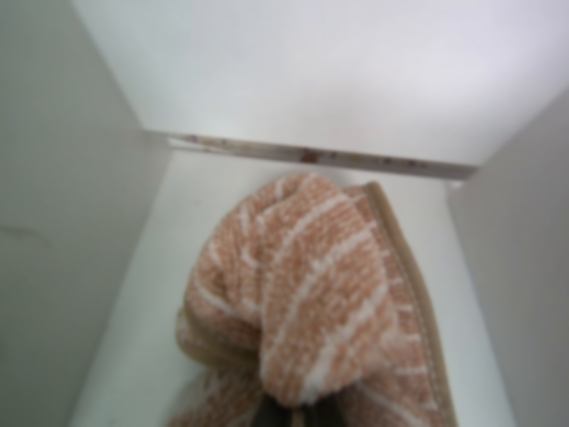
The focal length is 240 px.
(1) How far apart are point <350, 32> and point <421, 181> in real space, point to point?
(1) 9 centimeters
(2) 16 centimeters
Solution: 1
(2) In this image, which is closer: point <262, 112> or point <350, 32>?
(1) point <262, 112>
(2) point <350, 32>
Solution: 2
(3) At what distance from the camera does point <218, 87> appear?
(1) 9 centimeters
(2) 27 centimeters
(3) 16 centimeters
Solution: 1
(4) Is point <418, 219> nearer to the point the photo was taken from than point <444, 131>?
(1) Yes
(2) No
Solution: 2
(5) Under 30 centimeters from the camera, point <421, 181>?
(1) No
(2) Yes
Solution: 2
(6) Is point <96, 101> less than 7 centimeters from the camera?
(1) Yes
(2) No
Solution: 2
